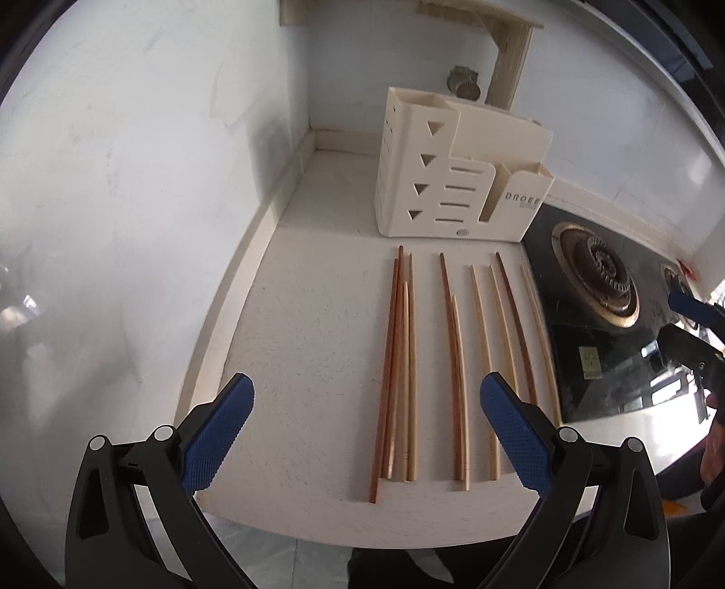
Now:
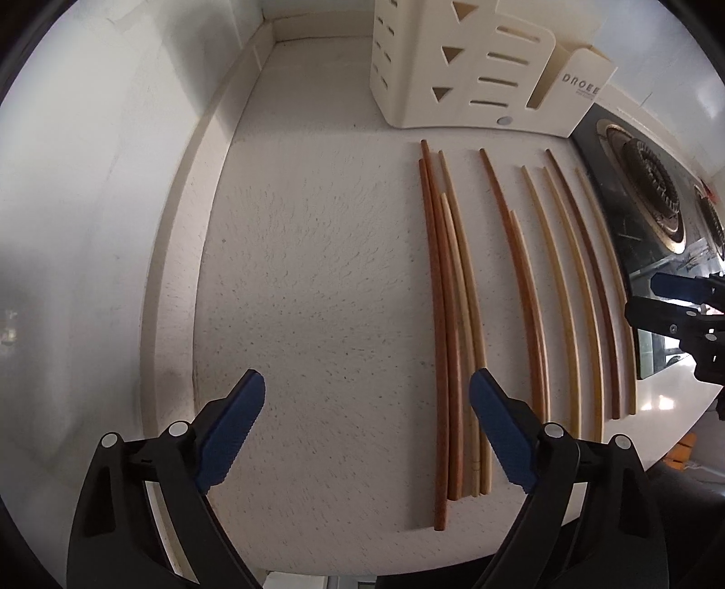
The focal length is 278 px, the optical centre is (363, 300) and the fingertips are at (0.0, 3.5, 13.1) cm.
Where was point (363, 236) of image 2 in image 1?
[351, 302]
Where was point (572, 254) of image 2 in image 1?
[500, 327]
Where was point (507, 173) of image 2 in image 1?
[457, 270]
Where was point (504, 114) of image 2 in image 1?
[461, 227]
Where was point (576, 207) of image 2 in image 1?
[511, 294]
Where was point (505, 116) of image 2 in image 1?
[463, 229]
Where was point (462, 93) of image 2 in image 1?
[429, 214]
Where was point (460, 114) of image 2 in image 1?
[429, 228]
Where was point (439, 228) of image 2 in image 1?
[398, 302]
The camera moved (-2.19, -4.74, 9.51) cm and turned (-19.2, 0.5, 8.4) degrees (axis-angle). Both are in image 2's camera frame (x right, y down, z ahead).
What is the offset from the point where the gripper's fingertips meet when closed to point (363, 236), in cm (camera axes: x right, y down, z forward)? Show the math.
Same point in image 1: (351, 302)
Lens distortion: small
Without the rotation = (351, 302) rotated by (19.2, -0.5, -8.4) degrees = (341, 208)
Disparity in y = 208 - 236 = -28 px
Pixels from centre = 208 - 300 = -92 px
Depth = (focal length * move down - pixels from centre * move ahead) / disparity = (278 * (-4.74) - (-92) * 9.51) / (-28) = (-1317.72 - (-874.92)) / (-28) = -442.8 / (-28) = 15.8 cm
Right of the camera = (x - centre x) * depth / focal length = (363 - 363) * 15.8 / 278 = 0.0 cm
Down from the camera = (y - centre y) * depth / focal length = (236 - 300) * 15.8 / 278 = -3.6 cm
From the fingertips = (right, down, depth) - fingertips = (0.0, -3.6, 15.8) - (0.0, 3.5, 13.1) = (0.0, -7.1, 2.7) cm
Is that point where the fingertips would close? no
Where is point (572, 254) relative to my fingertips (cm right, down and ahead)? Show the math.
Same point in image 1: (500, 327)
Lens distortion: too large to triangulate
Depth by eye ≈ 16.7 cm
Right of the camera ≈ 16.0 cm
Down from the camera ≈ -3.6 cm
From the fingertips = (right, down, depth) - fingertips = (16.0, -3.6, 16.7) - (0.0, 3.5, 13.1) = (16.0, -7.1, 3.6) cm
Is that point where the fingertips would close? no
